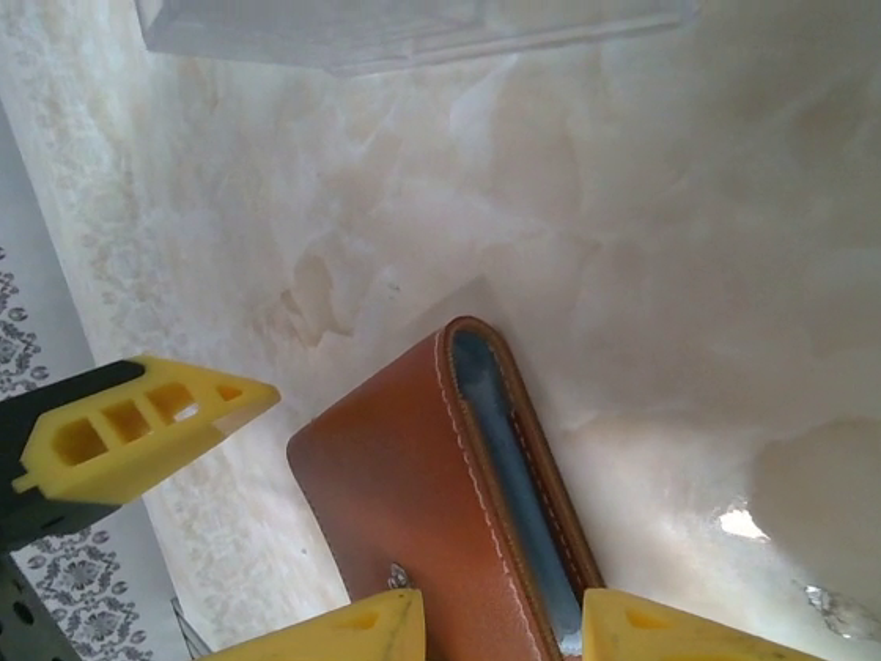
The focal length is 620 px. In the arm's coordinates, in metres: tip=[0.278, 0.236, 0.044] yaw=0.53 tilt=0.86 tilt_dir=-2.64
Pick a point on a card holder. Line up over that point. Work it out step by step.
Card holder: at (414, 488)
Going straight down, the gripper lands at: (642, 526)
Gap right in the picture ≈ -0.045 m
Gap up in the picture ≈ -0.005 m, after correcting for the viewing angle (in raw pixels, the point is above the landing spot)
Picture right, in the arm's axes = (cos(yaw), sin(yaw)) = (cos(0.53), sin(0.53)) = (0.863, 0.506)
Picture up, in the arm's axes = (-sin(yaw), cos(yaw)) = (-0.506, 0.863)
Move = gap right × picture right + gap up × picture up = -0.045 × (0.863, 0.506) + (-0.005) × (-0.506, 0.863) = (-0.036, -0.027) m
Goal = tip + move = (0.278, 0.236) + (-0.036, -0.027) = (0.242, 0.209) m
Length of the move = √((-0.036)² + (-0.027)²) = 0.045 m
Already lined up (within 0.02 m)? 0.045 ≥ 0.02, so no
